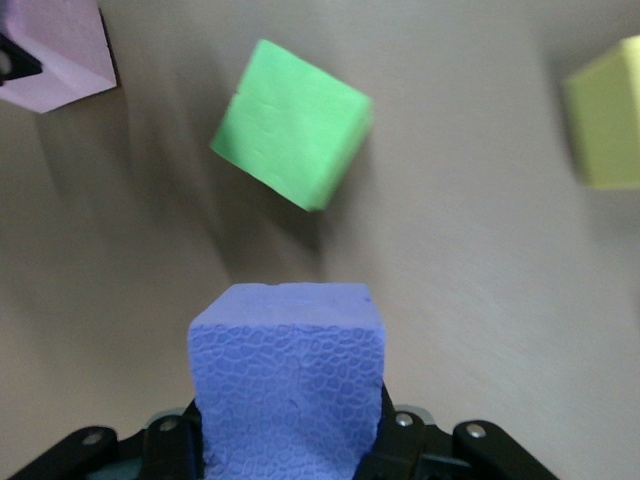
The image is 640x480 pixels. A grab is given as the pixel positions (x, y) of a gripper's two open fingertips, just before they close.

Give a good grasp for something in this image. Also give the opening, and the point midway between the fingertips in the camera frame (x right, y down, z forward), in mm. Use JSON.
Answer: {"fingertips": [[263, 197], [336, 69]], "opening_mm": 80, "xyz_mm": [-13, -59, 214]}

